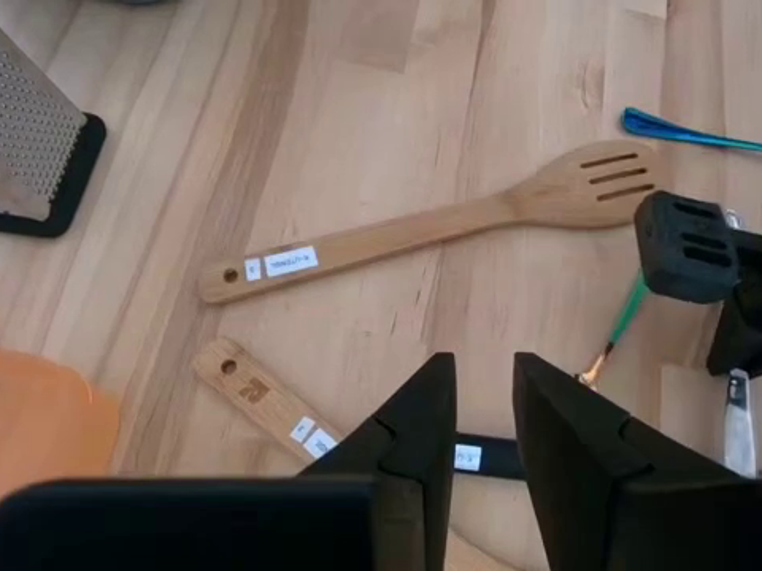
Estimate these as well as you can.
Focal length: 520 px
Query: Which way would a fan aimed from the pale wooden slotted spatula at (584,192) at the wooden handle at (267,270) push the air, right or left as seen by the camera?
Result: Left.
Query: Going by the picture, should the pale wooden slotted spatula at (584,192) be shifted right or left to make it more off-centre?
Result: Right.
